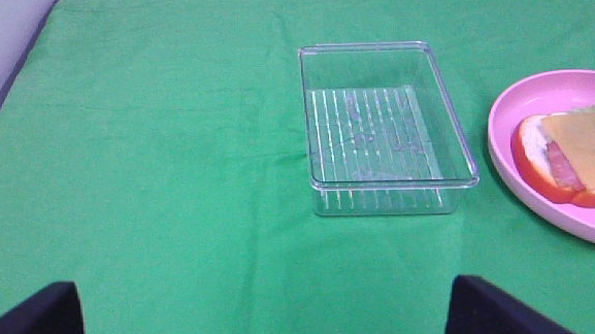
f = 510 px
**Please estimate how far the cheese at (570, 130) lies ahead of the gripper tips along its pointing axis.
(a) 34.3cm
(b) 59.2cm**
a

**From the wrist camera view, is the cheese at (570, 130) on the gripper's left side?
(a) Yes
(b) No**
b

